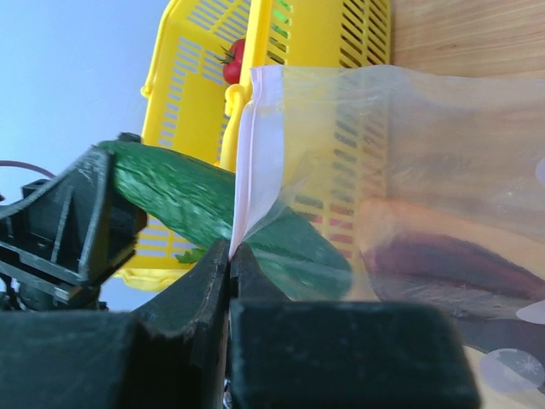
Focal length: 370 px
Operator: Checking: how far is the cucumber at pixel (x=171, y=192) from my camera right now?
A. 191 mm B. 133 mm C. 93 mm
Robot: A
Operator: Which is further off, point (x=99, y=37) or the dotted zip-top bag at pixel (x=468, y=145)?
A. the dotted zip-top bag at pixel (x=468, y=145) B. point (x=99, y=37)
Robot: B
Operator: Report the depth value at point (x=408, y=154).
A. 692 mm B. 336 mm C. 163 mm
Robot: B
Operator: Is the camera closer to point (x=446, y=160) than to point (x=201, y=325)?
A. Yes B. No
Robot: B
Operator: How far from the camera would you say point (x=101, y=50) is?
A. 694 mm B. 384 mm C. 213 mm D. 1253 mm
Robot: A
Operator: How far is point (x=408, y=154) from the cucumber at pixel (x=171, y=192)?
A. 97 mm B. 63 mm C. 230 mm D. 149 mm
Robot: C
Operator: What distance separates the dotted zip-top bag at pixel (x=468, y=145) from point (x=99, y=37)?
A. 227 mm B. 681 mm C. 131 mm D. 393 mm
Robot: B
